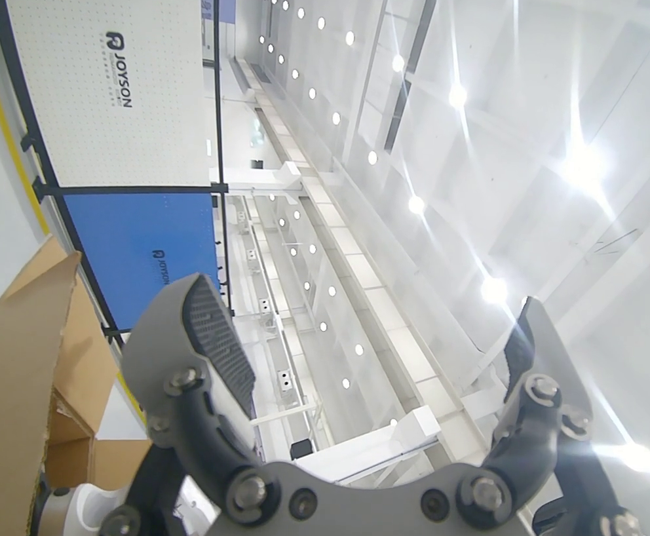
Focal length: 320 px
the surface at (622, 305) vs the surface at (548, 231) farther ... the surface at (548, 231)
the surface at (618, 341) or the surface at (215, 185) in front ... the surface at (215, 185)
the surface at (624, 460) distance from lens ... 9.7 feet
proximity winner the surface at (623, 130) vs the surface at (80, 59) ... the surface at (80, 59)
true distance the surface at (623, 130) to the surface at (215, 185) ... 13.8 feet
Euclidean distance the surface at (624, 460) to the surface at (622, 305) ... 6.2 feet
